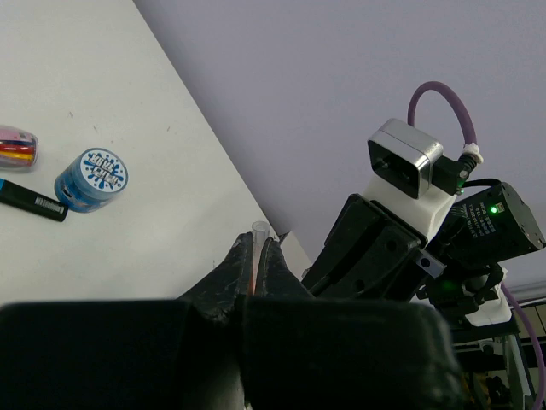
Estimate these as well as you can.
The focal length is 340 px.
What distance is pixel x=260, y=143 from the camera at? 76.8 centimeters
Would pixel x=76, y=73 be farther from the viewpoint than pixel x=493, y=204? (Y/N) Y
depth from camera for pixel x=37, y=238 39.6 centimeters
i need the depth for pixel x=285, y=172 77.7 centimeters
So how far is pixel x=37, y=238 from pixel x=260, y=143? 48.6 centimeters
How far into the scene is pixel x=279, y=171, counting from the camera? 78.1 centimeters
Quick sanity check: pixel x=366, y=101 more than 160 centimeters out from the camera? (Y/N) N
